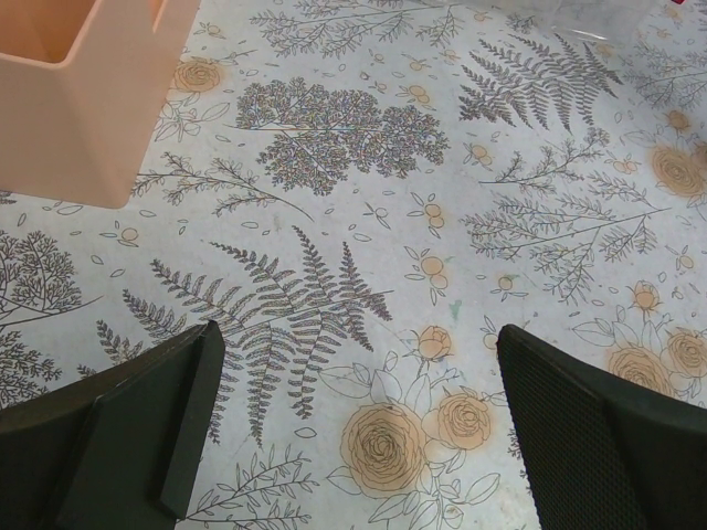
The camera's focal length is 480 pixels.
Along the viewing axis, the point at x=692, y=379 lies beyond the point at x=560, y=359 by 149 mm.
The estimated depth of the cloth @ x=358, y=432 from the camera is 213 mm.
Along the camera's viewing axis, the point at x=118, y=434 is 87 mm out.
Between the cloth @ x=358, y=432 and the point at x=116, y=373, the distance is 134 mm.
